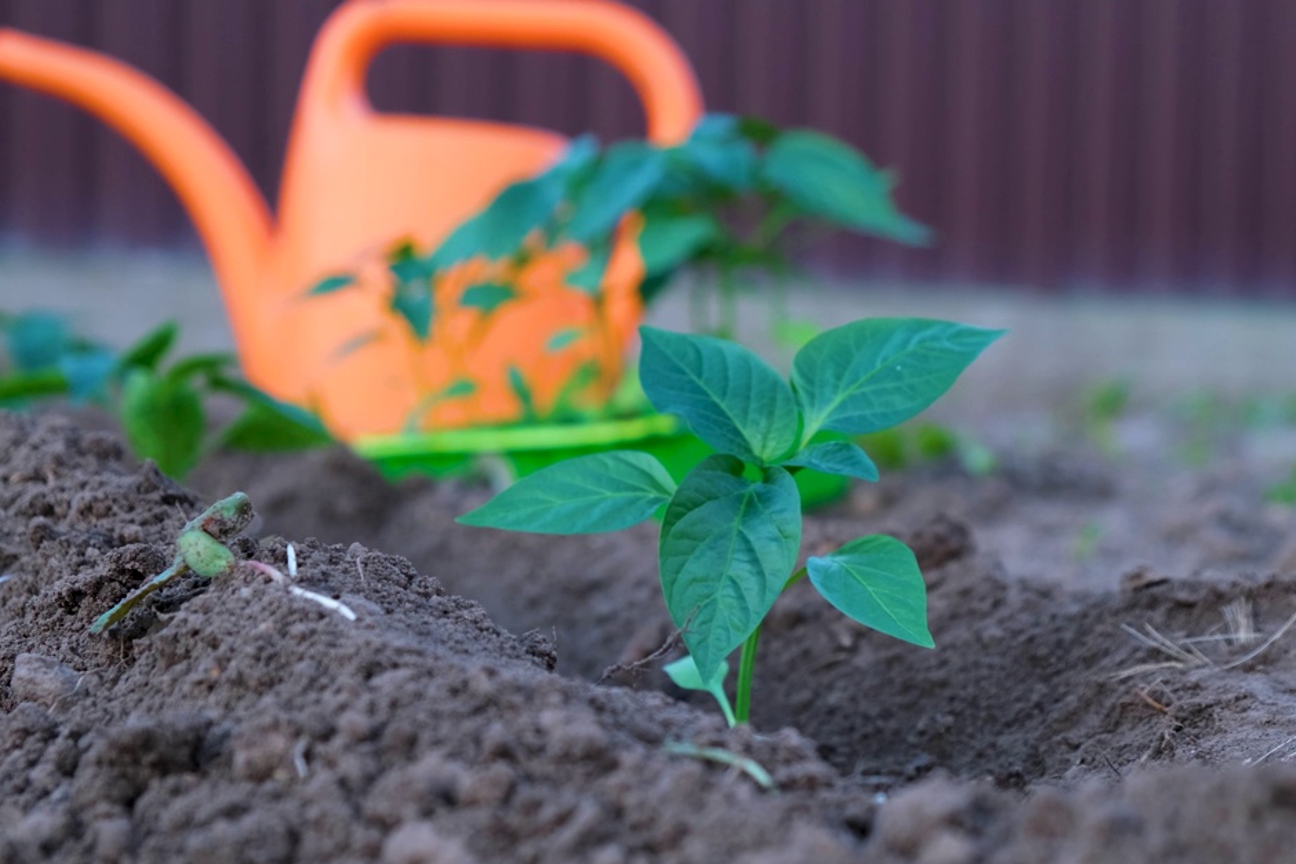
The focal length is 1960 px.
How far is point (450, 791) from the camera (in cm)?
38.1
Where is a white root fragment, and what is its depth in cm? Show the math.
Location: (302, 590)
Endpoints: (247, 562), (357, 616)
Size in pixels = √((357 − 247)² + (616 − 562)²) = 123 px
True size ≈ 2.7 cm
Distance from the camera = focal length × true size ÷ size in pixels = 1960 × 2.7 ÷ 123 = 43.0 cm
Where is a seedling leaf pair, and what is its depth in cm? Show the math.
Location: (757, 484)
Endpoints: (461, 521), (996, 336)
Size in pixels = √((996 − 461)² + (521 − 336)²) = 566 px
True size ≈ 12.9 cm
Distance from the camera = focal length × true size ÷ size in pixels = 1960 × 12.9 ÷ 566 = 44.7 cm
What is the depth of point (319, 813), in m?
0.381
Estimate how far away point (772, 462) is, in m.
0.454
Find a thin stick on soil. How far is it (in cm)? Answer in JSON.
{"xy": [1198, 657], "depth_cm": 52.3}
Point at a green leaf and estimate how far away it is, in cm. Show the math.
Location: (725, 557)
Endpoints: (701, 677), (745, 478)
Size in pixels = √((745 − 701)² + (677 − 478)²) = 204 px
True size ≈ 4.5 cm
Distance from the camera = focal length × true size ÷ size in pixels = 1960 × 4.5 ÷ 204 = 43.2 cm
